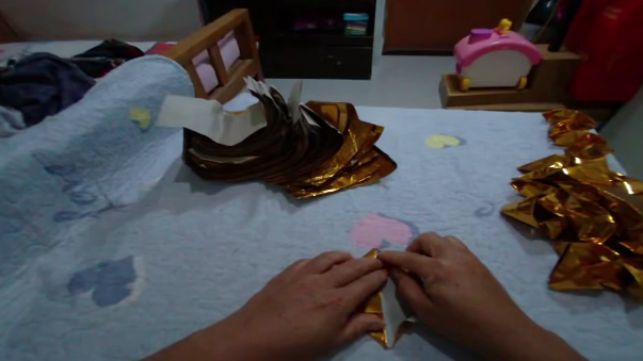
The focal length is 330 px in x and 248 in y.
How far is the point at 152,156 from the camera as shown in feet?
1.920

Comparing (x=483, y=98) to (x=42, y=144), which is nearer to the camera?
(x=42, y=144)

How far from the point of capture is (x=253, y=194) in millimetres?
437

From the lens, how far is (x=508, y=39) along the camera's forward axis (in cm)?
93.8

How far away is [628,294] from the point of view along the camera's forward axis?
294 millimetres

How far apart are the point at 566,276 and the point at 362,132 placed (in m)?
0.314

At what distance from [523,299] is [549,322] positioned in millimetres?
28

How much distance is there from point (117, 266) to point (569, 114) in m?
0.700

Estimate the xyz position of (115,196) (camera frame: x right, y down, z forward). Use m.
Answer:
(-0.295, 0.030, 0.493)

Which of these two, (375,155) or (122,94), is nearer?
(375,155)

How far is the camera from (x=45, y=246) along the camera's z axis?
0.400 meters

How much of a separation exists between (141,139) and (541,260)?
60.3 cm

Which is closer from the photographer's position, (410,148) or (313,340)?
(313,340)

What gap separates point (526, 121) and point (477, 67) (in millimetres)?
572

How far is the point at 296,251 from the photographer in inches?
13.96

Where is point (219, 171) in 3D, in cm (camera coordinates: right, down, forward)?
(-12.9, -1.5, 43.1)

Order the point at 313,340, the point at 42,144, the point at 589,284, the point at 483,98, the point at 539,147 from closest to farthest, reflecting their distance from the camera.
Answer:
the point at 313,340
the point at 589,284
the point at 42,144
the point at 539,147
the point at 483,98

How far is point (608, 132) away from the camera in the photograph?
0.963 meters

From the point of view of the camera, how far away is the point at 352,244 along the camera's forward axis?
14.12 inches

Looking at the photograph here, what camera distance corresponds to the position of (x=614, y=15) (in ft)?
2.710

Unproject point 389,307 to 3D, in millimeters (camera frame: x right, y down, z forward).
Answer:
(62, 150, 294)

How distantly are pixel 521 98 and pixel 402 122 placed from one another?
77.7 cm

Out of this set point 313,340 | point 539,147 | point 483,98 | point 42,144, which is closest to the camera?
point 313,340
